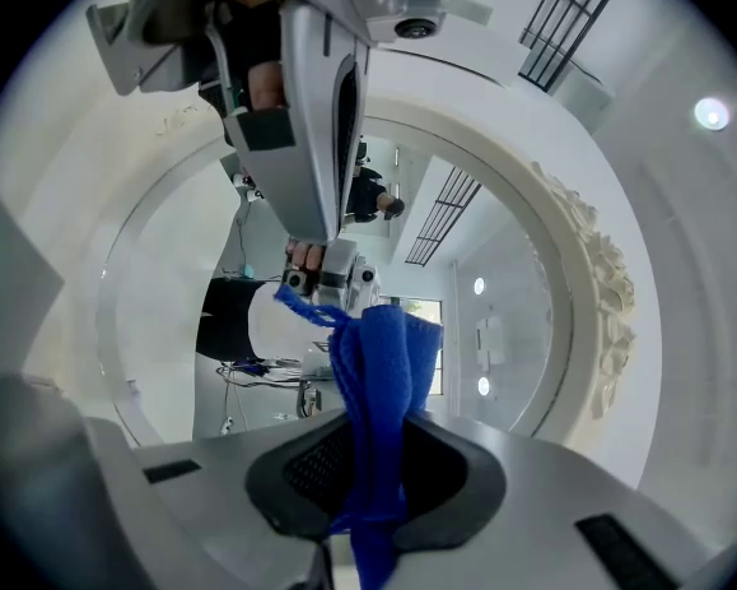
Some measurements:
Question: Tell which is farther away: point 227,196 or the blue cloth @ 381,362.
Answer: Point 227,196

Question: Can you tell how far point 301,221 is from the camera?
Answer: 3.5 inches

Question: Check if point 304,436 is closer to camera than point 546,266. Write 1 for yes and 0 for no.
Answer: 1

